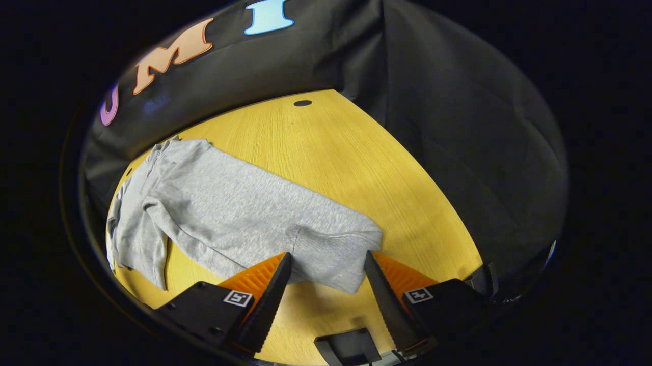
* **larger camera distance the surface at (284, 300) or the surface at (225, 107):** The surface at (225, 107)
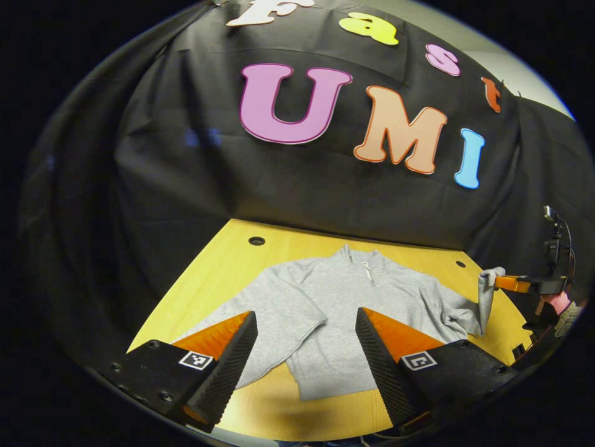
* **larger camera distance the surface at (163, 114) or the surface at (325, 336):** The surface at (163, 114)
